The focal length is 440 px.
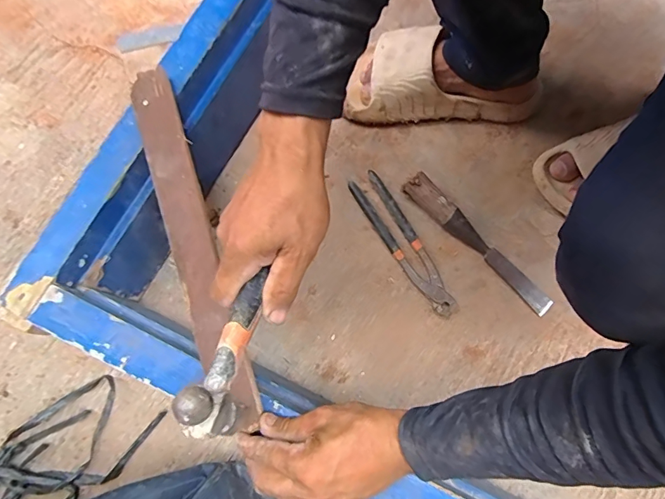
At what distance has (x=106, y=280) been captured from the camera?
1.741ft

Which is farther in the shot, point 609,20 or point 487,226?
point 609,20

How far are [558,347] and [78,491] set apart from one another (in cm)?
61.6

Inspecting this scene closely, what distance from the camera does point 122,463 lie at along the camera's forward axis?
545 mm

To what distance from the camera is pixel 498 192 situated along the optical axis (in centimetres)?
59.9

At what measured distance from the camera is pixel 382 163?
635mm

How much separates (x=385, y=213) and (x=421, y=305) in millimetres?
139

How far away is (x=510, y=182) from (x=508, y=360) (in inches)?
9.79

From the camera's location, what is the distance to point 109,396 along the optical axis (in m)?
0.573

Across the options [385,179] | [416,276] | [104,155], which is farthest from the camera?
[385,179]

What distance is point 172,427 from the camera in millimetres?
553

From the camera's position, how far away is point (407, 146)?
636 mm

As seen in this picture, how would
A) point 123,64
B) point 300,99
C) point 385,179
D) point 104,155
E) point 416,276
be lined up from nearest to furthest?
point 300,99
point 104,155
point 416,276
point 385,179
point 123,64

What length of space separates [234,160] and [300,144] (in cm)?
34.0

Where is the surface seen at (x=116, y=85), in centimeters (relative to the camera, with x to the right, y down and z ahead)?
(-31.3, -23.8, 72.2)

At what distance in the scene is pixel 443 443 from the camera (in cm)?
31.0

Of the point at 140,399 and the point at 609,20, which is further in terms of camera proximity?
the point at 609,20

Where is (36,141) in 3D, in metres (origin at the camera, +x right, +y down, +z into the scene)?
(-0.412, -0.148, 0.695)

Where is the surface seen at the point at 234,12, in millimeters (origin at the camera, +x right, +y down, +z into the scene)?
(-109, -272, 554)

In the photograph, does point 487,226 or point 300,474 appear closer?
point 300,474

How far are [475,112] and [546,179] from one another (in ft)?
0.456

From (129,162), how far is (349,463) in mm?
381

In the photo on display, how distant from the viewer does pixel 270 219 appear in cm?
33.7
